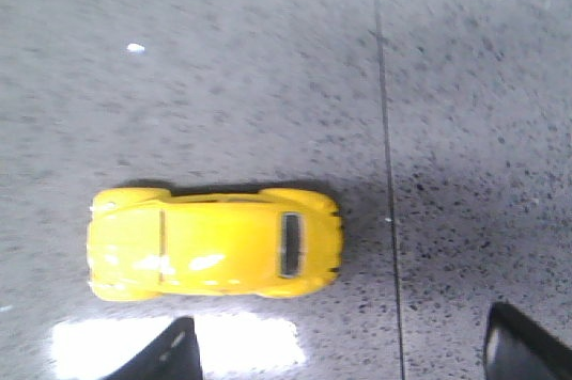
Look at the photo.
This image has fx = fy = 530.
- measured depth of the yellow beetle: 21.0 cm
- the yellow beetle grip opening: 4.1 cm
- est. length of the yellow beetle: 10.4 cm
